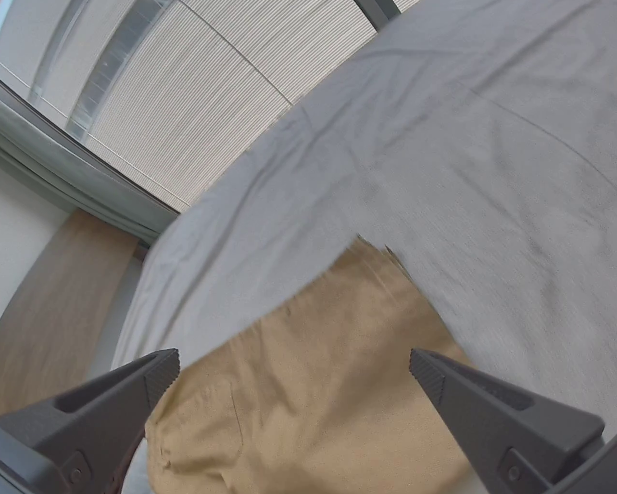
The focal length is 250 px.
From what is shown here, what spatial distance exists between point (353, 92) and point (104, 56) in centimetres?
108.3

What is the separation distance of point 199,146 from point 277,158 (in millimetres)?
626

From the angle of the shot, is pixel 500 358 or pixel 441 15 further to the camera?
pixel 441 15

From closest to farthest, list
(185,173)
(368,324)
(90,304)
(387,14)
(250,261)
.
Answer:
1. (368,324)
2. (250,261)
3. (387,14)
4. (90,304)
5. (185,173)

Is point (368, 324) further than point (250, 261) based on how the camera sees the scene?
No

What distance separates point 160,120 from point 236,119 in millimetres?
351

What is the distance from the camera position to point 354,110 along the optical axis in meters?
0.496

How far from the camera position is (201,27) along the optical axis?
711 millimetres

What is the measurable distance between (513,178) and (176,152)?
1.236 meters

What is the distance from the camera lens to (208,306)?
18.95 inches

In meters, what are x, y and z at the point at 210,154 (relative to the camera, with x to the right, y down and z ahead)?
(-0.464, -0.435, 1.084)

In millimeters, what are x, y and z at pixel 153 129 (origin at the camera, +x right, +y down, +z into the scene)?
(-706, -527, 940)

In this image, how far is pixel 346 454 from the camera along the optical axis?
0.179 m

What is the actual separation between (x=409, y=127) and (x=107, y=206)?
52.03 inches

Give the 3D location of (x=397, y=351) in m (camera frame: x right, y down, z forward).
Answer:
(0.073, 0.086, 0.192)

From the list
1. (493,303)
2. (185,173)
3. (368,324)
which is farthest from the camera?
(185,173)

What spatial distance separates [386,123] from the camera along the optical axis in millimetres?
393

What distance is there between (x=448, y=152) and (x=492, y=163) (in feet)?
0.201

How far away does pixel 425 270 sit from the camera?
0.765 feet

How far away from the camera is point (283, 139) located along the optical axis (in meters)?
0.702

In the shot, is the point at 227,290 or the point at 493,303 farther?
the point at 227,290

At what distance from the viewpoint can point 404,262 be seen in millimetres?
253

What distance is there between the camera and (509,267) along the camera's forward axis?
0.177 m
